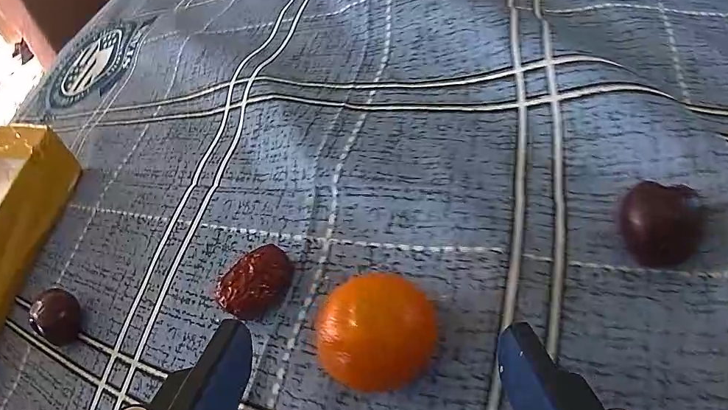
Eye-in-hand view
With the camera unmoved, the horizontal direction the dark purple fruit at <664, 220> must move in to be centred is left.
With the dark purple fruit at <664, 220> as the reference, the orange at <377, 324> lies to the left in the picture.
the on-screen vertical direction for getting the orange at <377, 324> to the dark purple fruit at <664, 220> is up
